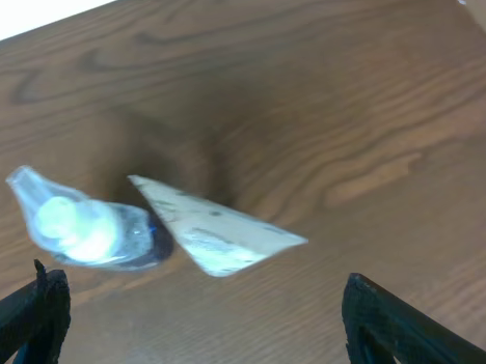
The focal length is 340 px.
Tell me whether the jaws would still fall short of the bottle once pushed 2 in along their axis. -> Yes.
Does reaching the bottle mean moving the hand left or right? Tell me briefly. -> Left, as far as I can tell.
